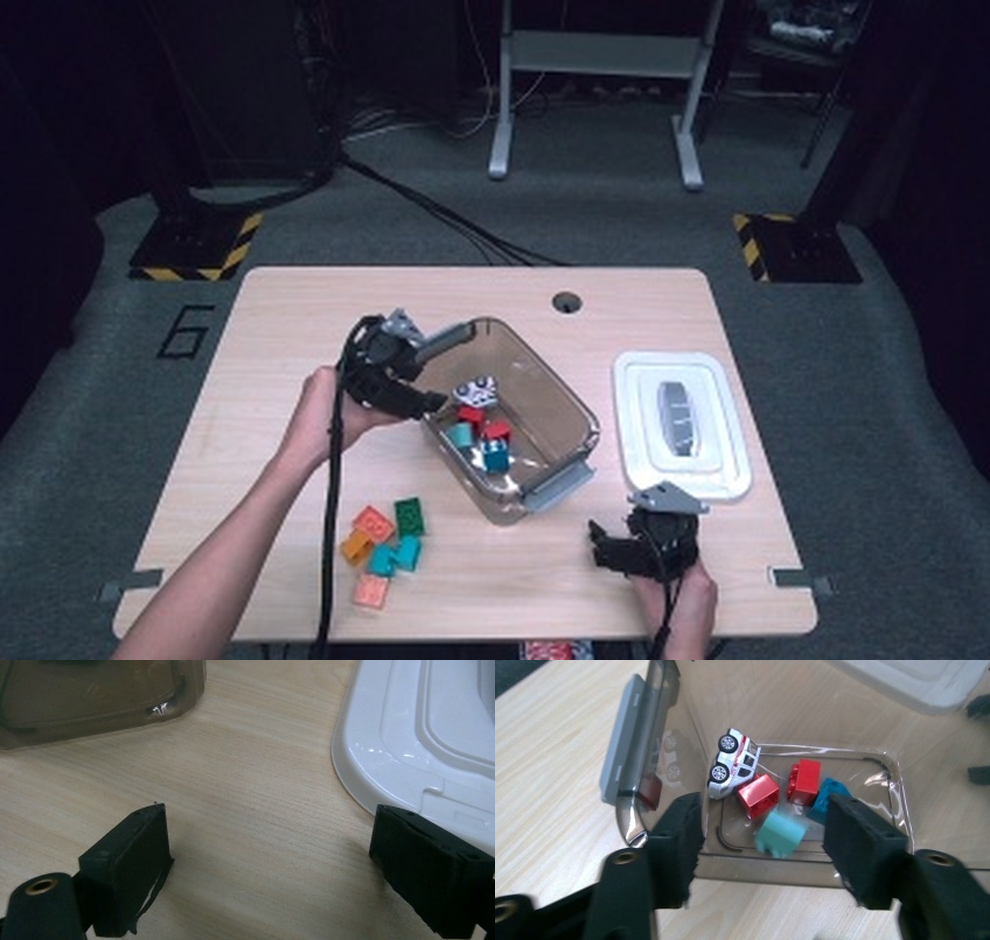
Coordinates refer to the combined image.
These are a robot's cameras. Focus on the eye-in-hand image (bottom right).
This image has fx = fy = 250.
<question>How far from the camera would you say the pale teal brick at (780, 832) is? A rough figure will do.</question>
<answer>20 cm</answer>
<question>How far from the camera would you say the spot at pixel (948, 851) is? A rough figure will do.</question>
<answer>23 cm</answer>
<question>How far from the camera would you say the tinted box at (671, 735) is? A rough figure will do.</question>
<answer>16 cm</answer>
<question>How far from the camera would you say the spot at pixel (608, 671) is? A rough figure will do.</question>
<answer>32 cm</answer>
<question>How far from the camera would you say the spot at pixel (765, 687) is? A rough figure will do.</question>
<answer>30 cm</answer>
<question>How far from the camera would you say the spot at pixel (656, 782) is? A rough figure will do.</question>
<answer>14 cm</answer>
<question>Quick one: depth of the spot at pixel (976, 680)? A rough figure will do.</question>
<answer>29 cm</answer>
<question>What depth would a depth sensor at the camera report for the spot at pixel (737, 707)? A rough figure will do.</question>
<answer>29 cm</answer>
